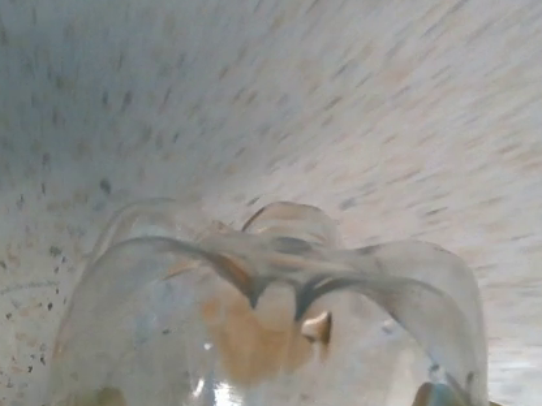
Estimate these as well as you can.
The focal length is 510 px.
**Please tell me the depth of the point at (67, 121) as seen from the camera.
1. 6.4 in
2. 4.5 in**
1. 6.4 in

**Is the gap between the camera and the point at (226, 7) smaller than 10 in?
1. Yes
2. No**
1. Yes

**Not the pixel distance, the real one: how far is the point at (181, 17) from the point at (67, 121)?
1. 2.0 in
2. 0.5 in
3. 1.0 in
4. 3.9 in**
1. 2.0 in

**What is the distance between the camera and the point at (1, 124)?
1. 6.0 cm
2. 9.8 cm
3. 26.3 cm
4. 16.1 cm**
4. 16.1 cm

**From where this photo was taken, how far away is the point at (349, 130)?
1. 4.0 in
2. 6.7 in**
2. 6.7 in

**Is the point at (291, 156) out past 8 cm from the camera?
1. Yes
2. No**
1. Yes

